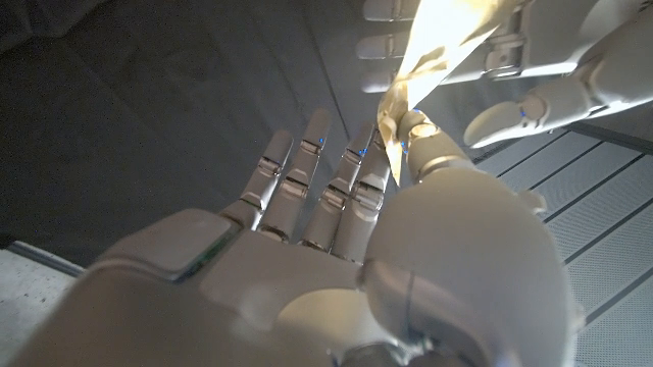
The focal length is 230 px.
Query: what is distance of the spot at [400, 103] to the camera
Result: 0.114 m
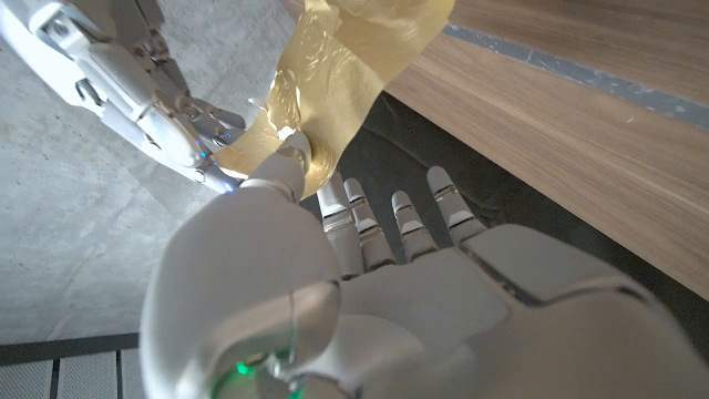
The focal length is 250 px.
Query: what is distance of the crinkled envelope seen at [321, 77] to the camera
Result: 0.126 m
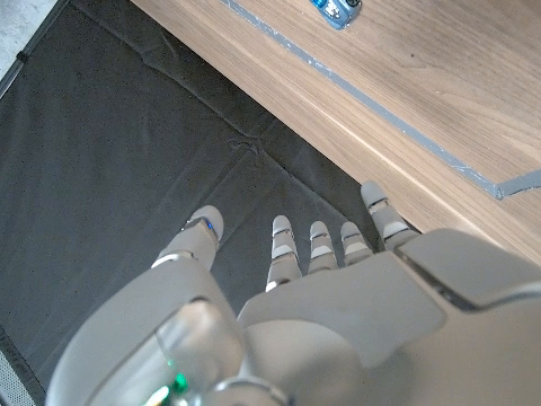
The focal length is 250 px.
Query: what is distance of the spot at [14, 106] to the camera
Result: 0.823 m
